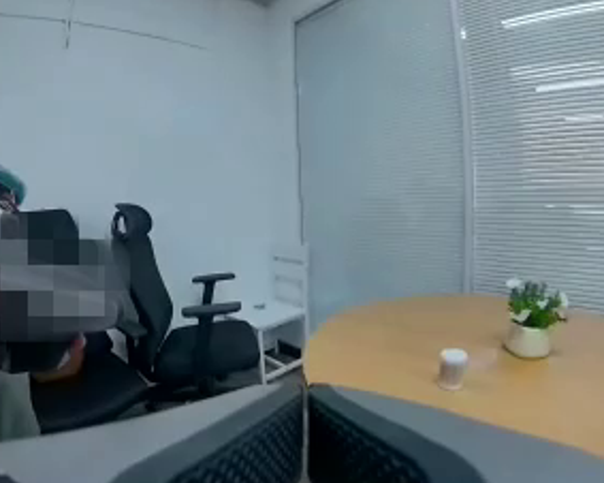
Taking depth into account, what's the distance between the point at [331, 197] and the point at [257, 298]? 89 cm
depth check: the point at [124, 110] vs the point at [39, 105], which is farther the point at [124, 110]
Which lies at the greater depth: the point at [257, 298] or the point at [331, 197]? the point at [257, 298]
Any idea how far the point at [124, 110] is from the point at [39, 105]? 45 cm
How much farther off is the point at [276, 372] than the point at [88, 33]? 62 cm
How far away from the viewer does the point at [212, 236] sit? 198 cm
